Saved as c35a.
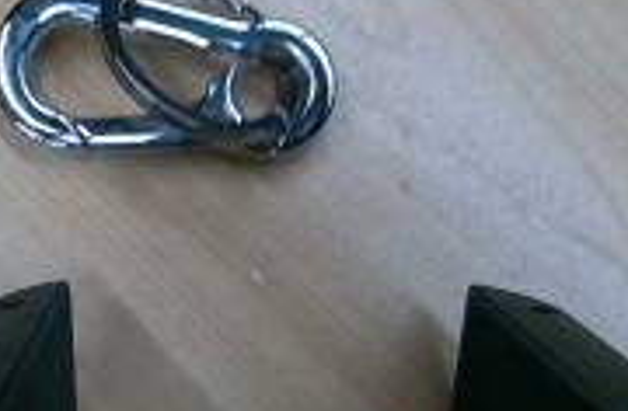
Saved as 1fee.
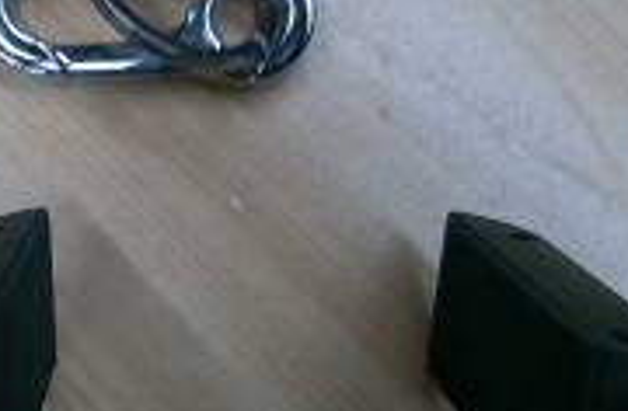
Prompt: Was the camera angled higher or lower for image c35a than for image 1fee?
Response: Higher

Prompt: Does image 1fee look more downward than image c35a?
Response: Yes

